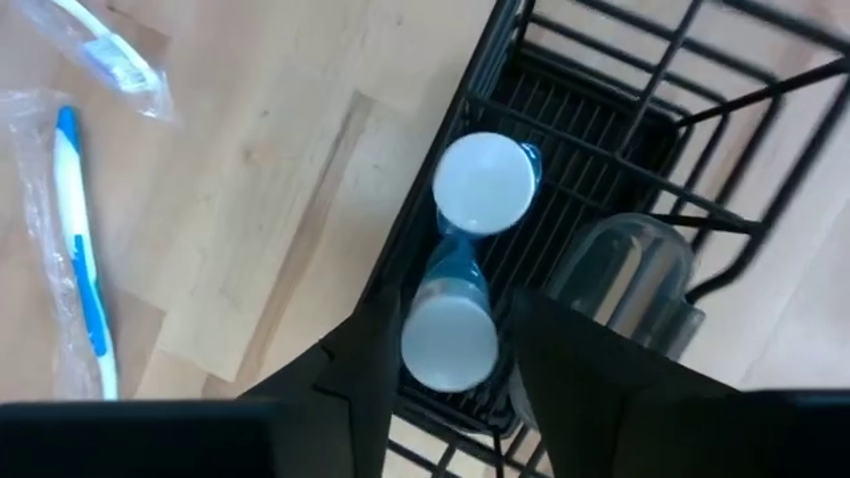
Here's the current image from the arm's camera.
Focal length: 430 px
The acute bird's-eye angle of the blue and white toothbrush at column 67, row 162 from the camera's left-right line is 86°.
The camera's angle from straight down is 8°.
